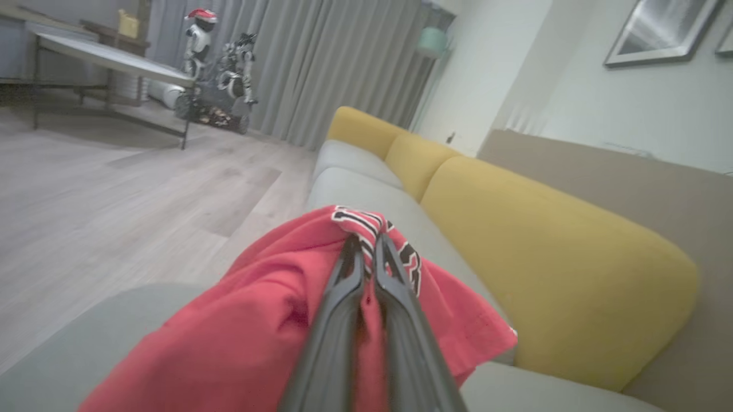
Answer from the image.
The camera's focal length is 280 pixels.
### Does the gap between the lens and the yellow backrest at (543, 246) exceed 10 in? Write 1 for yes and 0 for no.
1

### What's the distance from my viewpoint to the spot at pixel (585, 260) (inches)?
The estimated depth of the spot at pixel (585, 260) from the camera is 25.0 in.

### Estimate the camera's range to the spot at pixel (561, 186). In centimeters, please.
Relative to the camera, the spot at pixel (561, 186) sits at a depth of 114.7 cm.

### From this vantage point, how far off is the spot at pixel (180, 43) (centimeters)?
The spot at pixel (180, 43) has a depth from the camera of 297.8 cm.

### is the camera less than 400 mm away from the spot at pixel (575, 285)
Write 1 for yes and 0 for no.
0

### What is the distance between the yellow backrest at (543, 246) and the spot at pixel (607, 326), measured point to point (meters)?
Between the yellow backrest at (543, 246) and the spot at pixel (607, 326), the distance is 0.232 m.

